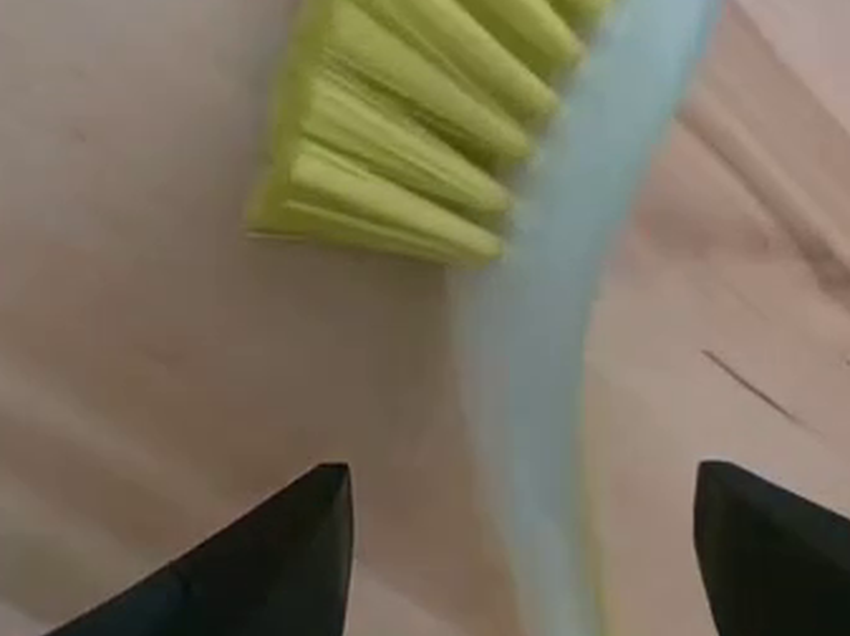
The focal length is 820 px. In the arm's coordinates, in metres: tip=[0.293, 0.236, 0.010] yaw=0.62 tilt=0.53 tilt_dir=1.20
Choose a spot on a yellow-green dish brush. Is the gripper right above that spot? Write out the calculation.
Yellow-green dish brush: pixel (508, 26)
Going straight down, the gripper lands at: (485, 487)
Error right in the image ≈ -0.010 m (as if seen from straight overhead; perspective puts the point's pixel right of the landing spot)
Error up in the image ≈ 0.058 m
Image right, in the arm's axes = (cos(yaw), sin(yaw)) = (cos(0.62), sin(0.62)) = (0.814, 0.581)
Image up, in the arm's axes = (-sin(yaw), cos(yaw)) = (-0.581, 0.814)
Move = error right × image right + error up × image up = -0.010 × (0.814, 0.581) + 0.058 × (-0.581, 0.814) = (-0.042, 0.041) m
New position = tip + move = (0.293, 0.236) + (-0.042, 0.041) = (0.251, 0.277) m
Distance to move = √((-0.042)² + 0.041²) = 0.059 m
Lined up (within 0.02 m)? 0.059 ≥ 0.02, so no
